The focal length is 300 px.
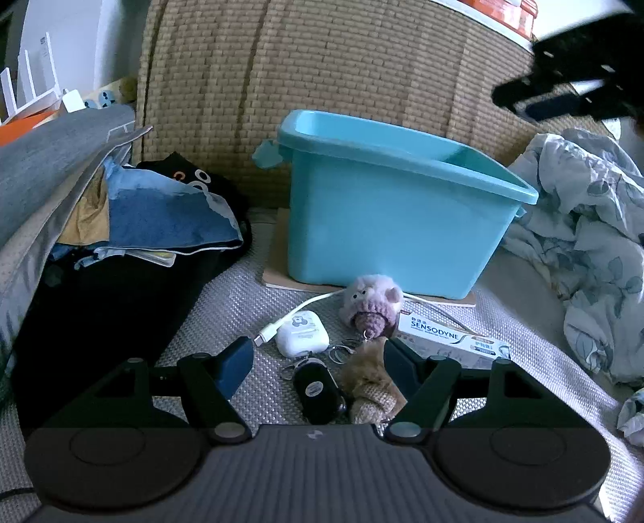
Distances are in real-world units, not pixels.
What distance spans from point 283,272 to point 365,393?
6.91 inches

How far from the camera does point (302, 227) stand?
273 millimetres

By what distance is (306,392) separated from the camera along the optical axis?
19.6cm

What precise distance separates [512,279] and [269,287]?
0.348 metres

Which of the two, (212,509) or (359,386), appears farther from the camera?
(359,386)

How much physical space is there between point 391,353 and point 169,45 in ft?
1.690

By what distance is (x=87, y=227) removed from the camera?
0.202 meters

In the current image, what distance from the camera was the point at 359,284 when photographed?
0.269 m

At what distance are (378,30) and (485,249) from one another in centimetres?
37.7

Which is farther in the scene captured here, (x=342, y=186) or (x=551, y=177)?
(x=551, y=177)

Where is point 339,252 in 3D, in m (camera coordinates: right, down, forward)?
(0.021, -0.016, 0.288)

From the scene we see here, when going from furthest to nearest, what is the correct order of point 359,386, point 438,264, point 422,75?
point 422,75, point 438,264, point 359,386

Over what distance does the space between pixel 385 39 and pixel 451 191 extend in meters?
0.328

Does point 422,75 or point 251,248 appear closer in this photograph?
point 251,248

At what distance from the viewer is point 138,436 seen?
50 mm

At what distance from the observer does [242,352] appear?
12.6 centimetres

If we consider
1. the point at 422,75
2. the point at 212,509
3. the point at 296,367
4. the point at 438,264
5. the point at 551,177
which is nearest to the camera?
the point at 212,509

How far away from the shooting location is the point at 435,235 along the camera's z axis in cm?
27.2

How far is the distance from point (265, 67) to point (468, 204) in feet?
1.160

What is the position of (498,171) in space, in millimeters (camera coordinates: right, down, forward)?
(218, -118, 301)

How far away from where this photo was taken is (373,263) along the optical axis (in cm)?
29.5

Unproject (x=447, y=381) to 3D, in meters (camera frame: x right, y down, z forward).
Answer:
(0.041, 0.035, 0.083)

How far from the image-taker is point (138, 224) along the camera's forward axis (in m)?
0.252
